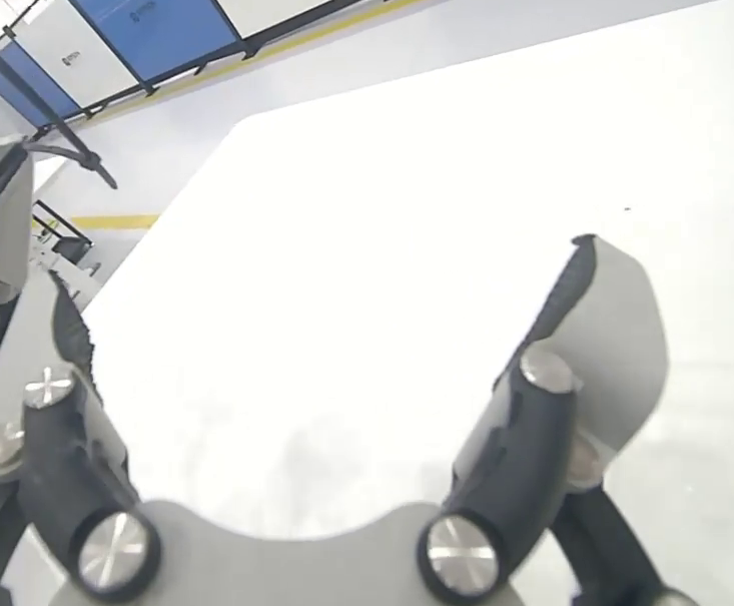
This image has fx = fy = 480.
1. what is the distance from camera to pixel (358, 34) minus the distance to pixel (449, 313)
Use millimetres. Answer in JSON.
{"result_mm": 1727}
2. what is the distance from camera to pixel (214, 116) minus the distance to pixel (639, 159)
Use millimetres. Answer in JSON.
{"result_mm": 1940}
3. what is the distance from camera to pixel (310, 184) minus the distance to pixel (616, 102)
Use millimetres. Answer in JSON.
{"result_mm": 128}
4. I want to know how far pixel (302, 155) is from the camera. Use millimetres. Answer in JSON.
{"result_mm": 524}
